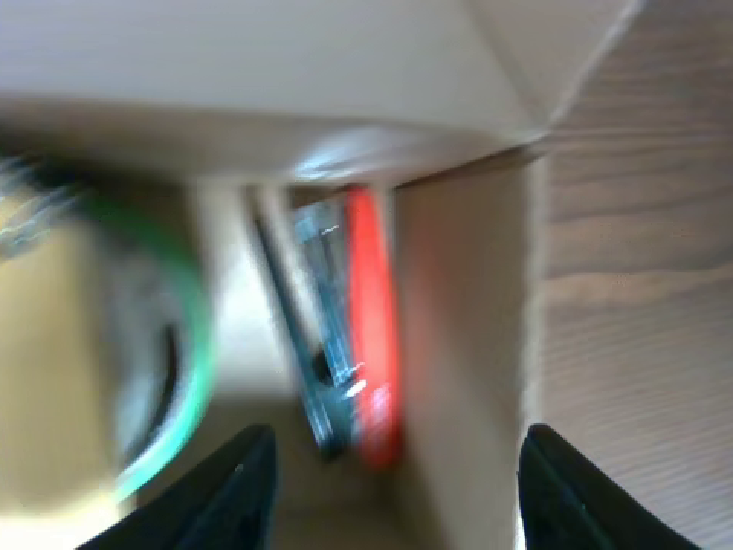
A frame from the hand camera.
point 32,317 distance to camera (inches) ... 3.4
measured depth of point 710,356 (inches) ... 10.1
closest between point 625,226 and point 408,278 ... point 408,278
camera range to point 295,330 (inches) ... 7.5
point 150,153 vs point 674,185 farther ... point 674,185
spatial distance point 408,278 to point 150,153 (inches) ... 3.5
